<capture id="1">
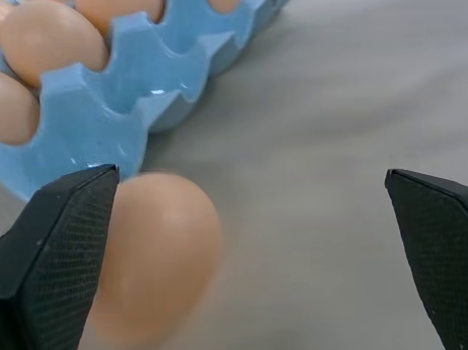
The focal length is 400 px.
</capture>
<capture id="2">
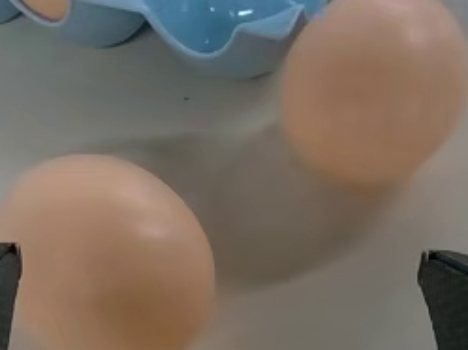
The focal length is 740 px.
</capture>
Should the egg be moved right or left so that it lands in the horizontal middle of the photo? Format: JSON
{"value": "left"}
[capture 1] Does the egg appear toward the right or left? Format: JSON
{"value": "left"}
